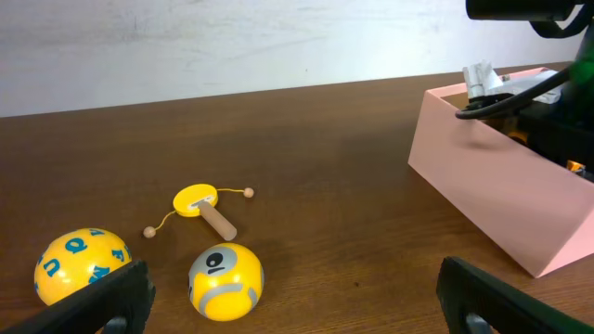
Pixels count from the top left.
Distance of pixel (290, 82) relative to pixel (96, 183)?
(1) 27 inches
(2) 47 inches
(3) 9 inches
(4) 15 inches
4
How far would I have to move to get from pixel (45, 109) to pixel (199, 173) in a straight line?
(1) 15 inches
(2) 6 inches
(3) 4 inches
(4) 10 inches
1
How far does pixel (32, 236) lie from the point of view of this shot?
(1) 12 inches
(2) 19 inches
1
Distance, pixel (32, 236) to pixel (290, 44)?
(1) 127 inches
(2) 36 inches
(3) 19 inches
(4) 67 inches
3
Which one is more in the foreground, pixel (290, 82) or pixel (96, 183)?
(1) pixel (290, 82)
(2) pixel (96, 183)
2
